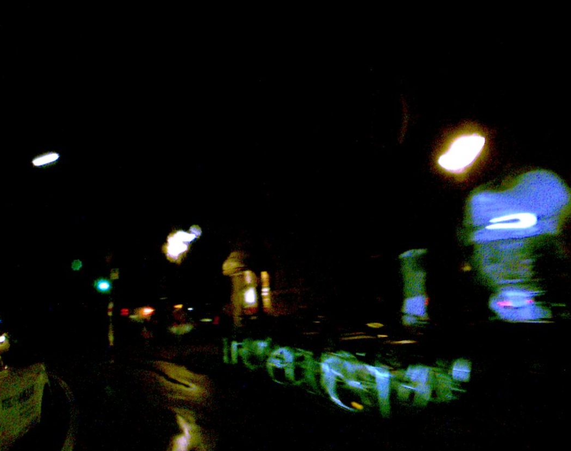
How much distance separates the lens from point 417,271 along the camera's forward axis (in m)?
13.9

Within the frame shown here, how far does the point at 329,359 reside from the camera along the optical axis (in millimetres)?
7305

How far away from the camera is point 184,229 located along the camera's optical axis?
197 feet

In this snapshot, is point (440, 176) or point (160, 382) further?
point (440, 176)

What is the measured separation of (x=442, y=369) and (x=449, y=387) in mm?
257

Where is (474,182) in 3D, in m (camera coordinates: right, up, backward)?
(4.14, 0.89, -11.94)

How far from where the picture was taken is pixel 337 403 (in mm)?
6434

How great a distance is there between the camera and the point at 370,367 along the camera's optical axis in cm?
629

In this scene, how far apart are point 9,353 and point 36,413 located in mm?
776

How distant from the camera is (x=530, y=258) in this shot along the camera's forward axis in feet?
34.4

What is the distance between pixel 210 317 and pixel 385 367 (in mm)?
24688

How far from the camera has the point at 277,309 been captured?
19036mm

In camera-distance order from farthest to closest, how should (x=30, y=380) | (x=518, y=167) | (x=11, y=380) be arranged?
(x=518, y=167), (x=30, y=380), (x=11, y=380)

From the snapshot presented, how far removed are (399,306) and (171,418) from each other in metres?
8.68

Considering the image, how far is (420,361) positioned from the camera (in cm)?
597

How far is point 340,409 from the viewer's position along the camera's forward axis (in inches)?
250

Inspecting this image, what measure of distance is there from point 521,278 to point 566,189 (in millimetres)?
1880

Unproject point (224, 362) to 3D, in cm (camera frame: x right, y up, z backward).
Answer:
(-137, -309, -1167)

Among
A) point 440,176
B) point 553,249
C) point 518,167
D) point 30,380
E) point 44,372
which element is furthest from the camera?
point 440,176

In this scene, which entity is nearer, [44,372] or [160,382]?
[44,372]

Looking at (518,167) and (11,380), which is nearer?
(11,380)

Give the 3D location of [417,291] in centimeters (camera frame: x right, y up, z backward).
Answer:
(346, -171, -1380)

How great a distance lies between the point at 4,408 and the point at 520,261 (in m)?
9.56
